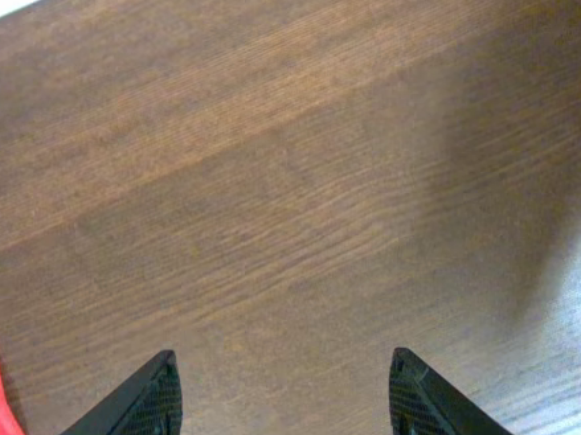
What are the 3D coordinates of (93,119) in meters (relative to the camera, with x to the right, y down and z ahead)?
(-0.136, -0.067, 0.295)

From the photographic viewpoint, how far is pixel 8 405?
28.8 centimetres

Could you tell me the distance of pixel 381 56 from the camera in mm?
297

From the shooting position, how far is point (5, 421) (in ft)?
0.92

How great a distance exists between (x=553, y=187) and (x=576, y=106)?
5.9cm

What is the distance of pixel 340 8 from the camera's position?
0.30 m

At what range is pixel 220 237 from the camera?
0.962ft

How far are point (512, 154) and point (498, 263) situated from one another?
7.6cm

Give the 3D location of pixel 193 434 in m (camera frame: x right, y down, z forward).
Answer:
(-0.066, 0.147, 0.289)

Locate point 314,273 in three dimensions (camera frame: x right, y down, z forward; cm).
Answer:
(1.6, 3.8, 29.3)

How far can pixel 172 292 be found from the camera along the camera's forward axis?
292 millimetres

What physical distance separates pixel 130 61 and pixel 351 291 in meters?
0.22

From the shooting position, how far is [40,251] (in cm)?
29.2

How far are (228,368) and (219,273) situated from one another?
6.5 cm

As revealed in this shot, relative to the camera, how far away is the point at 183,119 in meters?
0.29

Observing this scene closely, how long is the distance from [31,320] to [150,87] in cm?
17.9

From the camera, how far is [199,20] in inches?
11.69

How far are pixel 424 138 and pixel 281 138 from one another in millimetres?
98
